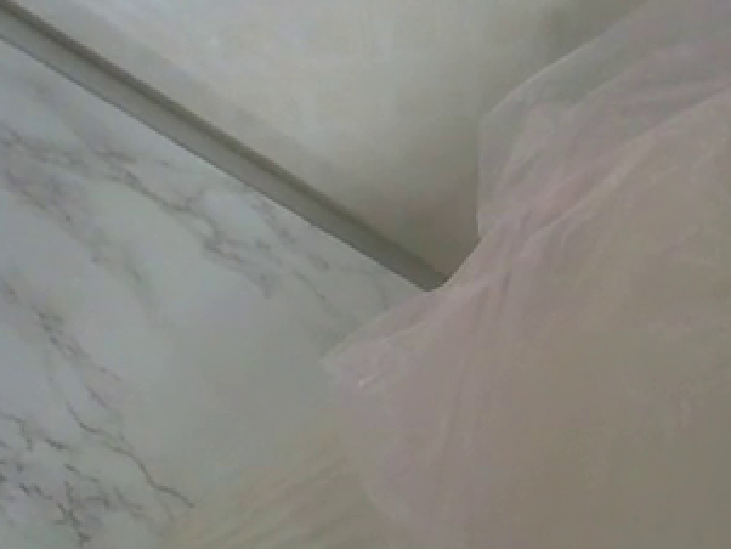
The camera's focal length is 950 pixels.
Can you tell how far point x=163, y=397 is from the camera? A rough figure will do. 45 centimetres.
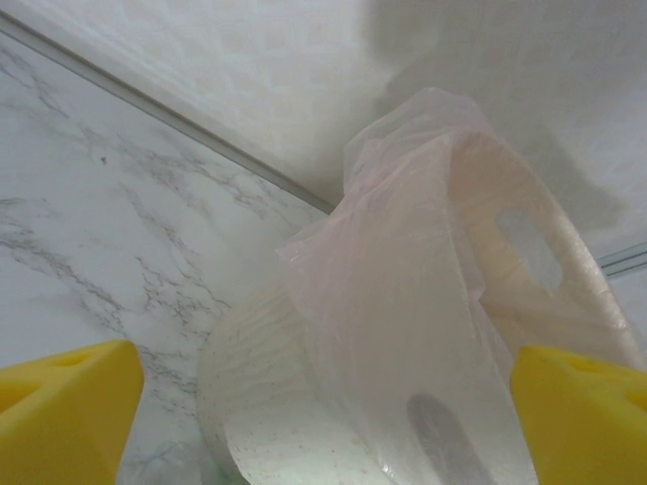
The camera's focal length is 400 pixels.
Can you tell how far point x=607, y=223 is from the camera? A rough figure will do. 67 centimetres.
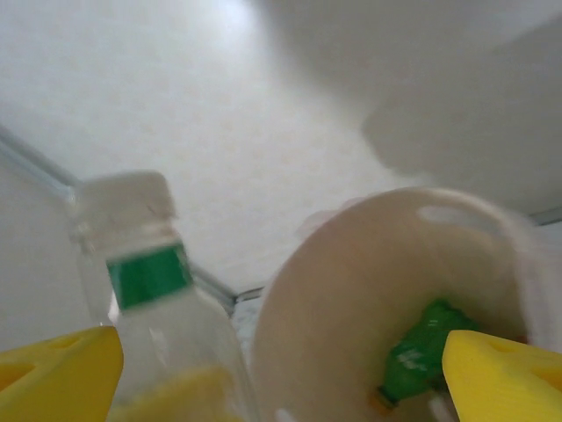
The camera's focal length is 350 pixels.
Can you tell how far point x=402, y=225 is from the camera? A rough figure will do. 38 centimetres.
